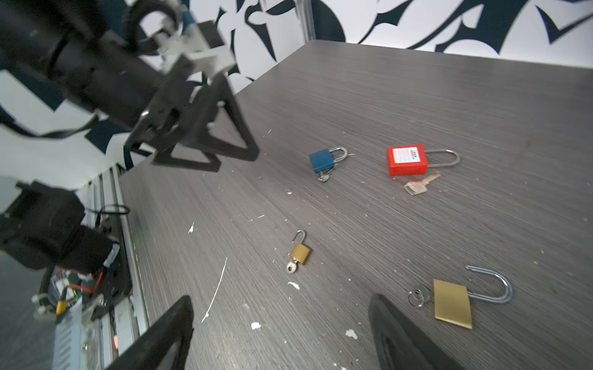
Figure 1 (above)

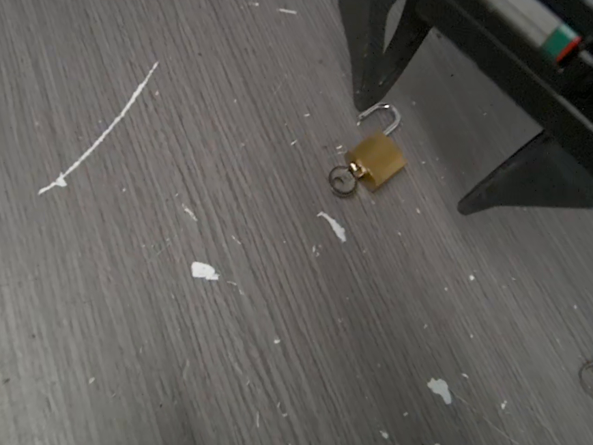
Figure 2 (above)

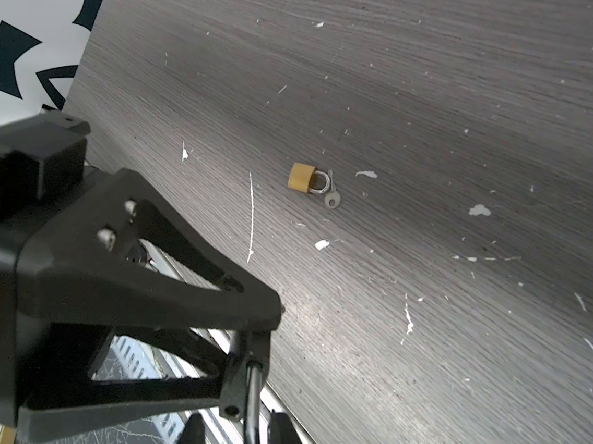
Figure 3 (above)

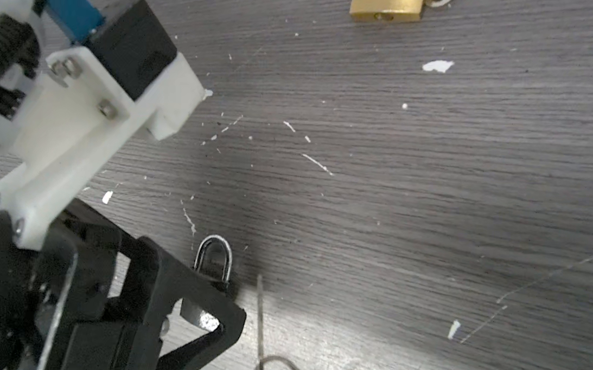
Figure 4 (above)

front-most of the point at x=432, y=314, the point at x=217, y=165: the point at x=432, y=314
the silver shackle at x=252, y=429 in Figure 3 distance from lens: 10.3 cm
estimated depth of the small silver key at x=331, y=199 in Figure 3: 28.7 cm
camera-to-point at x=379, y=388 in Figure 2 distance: 18.7 cm
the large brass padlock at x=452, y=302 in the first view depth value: 19.5 cm
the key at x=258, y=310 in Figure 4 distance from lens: 20.6 cm
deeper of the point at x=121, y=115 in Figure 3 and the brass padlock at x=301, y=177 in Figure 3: the point at x=121, y=115 in Figure 3
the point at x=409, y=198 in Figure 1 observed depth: 27.8 cm
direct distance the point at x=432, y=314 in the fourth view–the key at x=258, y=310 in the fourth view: 9.0 cm
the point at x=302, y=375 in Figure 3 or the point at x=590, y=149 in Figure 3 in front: the point at x=590, y=149 in Figure 3
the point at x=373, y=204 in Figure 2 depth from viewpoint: 21.5 cm
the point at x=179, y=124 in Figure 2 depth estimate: 20.4 cm
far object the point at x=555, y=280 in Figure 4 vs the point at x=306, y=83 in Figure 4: the point at x=306, y=83 in Figure 4
